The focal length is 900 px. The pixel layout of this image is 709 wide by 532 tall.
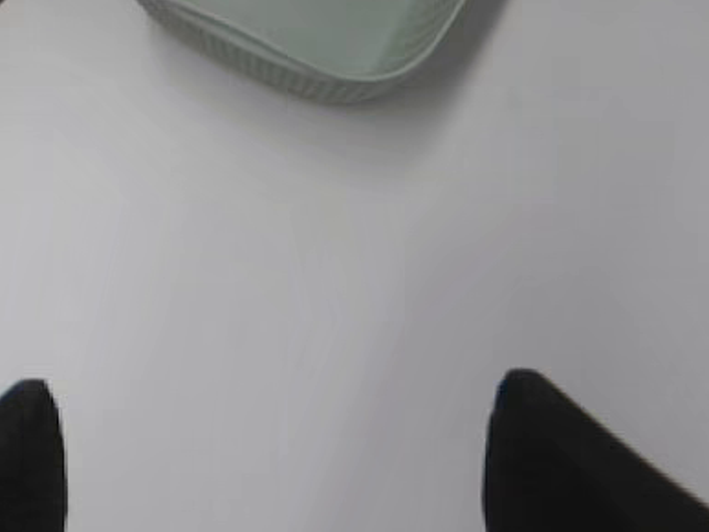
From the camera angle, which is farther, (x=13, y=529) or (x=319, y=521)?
(x=319, y=521)

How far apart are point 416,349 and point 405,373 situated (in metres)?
0.013

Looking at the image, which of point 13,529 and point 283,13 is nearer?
point 13,529

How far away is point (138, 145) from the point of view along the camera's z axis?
0.418 metres

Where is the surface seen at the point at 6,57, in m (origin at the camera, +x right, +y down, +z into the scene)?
(-0.162, -0.097, 0.411)

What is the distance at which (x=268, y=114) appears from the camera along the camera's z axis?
0.428m

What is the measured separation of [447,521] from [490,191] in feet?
0.520

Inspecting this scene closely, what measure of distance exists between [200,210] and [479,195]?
135 millimetres

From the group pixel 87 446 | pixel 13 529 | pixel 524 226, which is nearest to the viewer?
pixel 13 529

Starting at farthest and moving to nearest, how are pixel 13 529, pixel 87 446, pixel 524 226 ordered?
1. pixel 524 226
2. pixel 87 446
3. pixel 13 529

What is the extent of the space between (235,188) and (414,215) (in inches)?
3.44

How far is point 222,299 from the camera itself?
420 millimetres

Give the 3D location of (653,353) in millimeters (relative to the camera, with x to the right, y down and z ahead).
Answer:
(144, 42, 450)

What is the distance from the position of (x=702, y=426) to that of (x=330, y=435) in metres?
0.181

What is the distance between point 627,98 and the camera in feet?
1.490

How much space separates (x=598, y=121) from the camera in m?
0.451

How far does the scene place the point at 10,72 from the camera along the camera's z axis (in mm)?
411

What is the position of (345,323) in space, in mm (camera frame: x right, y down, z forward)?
(-4, 27, 428)

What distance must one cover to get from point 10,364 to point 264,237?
0.131 m

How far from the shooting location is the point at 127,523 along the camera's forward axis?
40.8 cm

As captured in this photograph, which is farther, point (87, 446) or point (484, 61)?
point (484, 61)

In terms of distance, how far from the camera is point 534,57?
44.8 cm

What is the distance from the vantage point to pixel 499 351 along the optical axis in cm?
43.8
